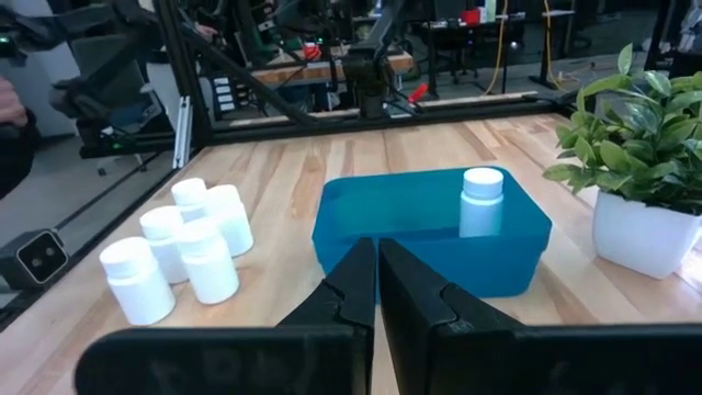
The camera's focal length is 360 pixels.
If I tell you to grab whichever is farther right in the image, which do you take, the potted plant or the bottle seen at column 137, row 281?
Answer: the potted plant
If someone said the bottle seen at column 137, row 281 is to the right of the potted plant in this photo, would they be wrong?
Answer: yes
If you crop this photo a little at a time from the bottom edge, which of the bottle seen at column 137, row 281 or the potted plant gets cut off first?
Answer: the bottle
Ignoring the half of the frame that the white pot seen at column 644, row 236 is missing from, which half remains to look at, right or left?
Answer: right
